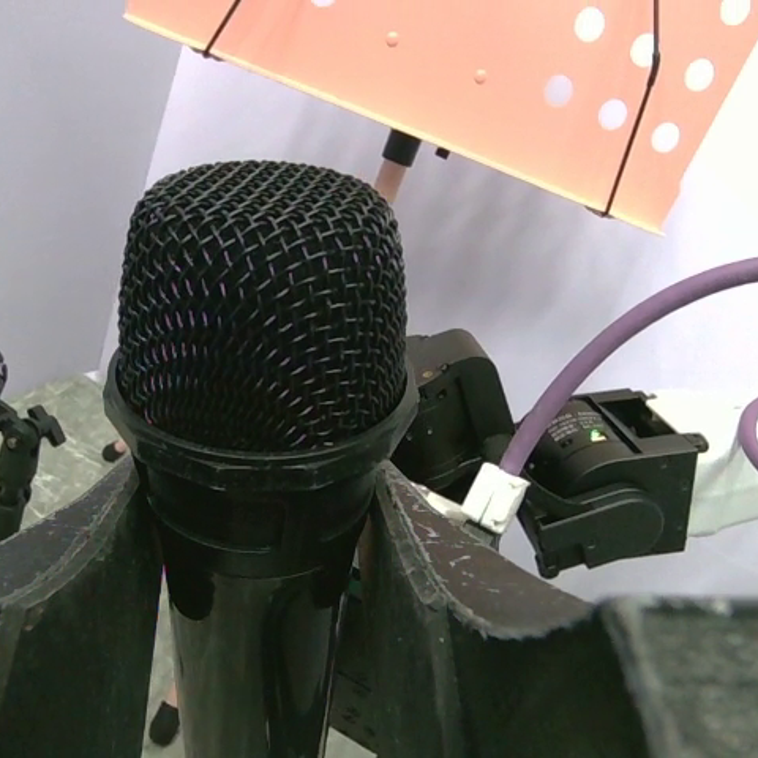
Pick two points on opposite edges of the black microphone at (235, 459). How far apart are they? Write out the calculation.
Physical size ≈ 3.7 cm
Edge pixels: (135, 459), (387, 459)
Size in the image = 387 - 135 = 252 px
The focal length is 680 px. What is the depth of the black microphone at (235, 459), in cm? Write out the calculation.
Depth = focal length × physical size / size in the image = 680 × 3.7 / 252 = 10.0 cm
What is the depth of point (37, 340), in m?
0.821
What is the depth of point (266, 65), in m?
0.440
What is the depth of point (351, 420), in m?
0.097
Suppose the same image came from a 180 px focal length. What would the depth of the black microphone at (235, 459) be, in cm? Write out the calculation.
Depth = focal length × physical size / size in the image = 180 × 3.7 / 252 = 2.6 cm
